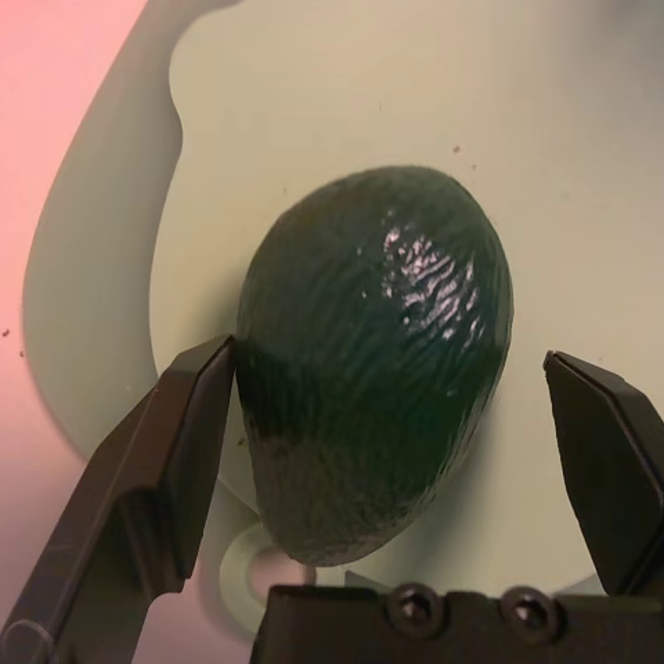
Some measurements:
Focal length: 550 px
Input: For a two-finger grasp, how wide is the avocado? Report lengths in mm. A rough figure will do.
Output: About 60 millimetres
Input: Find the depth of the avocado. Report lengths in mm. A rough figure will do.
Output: About 106 millimetres
